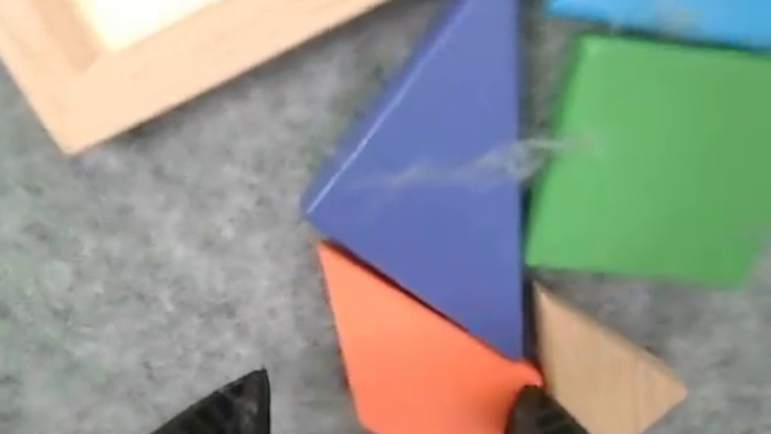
What's the camera's distance to the plain wooden triangle at column 601, row 377? About 114 millimeters
I'd like to know the width of the plain wooden triangle at column 601, row 377. About 16 millimeters
How far does the dark blue triangle at column 437, row 217 lie from the point of view of this shot? About 103 millimeters
Find the distance between the green square at column 649, row 158 and the dark blue triangle at column 437, row 217. About 31 millimeters
